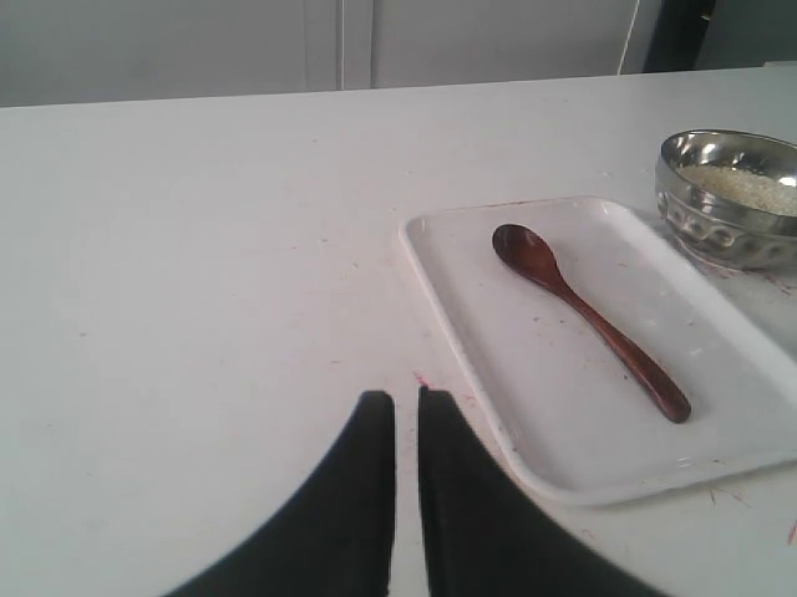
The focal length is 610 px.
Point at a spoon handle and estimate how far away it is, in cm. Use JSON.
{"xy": [663, 391], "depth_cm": 37.2}
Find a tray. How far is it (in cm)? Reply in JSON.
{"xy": [582, 435], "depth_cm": 35.1}
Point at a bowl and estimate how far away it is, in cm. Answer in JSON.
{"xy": [735, 235], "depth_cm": 45.4}
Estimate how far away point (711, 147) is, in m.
0.54
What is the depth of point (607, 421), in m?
0.36
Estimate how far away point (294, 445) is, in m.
0.33
